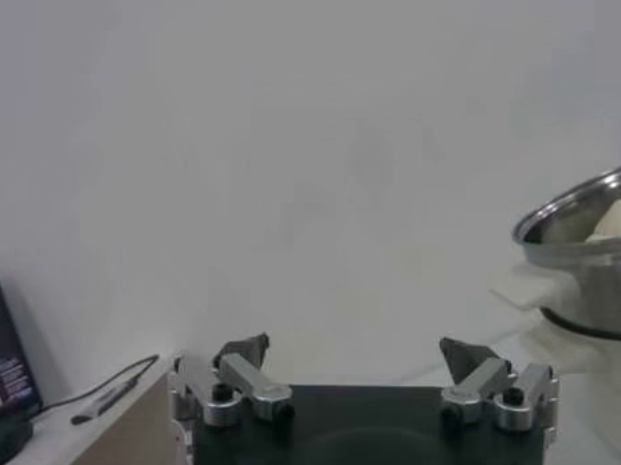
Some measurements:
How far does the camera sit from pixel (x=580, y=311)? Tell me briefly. About 30.7 cm from the camera.
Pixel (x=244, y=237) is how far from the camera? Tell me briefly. Around 72.8 cm.
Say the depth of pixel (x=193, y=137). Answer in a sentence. It's roughly 72.2 cm from the lens.
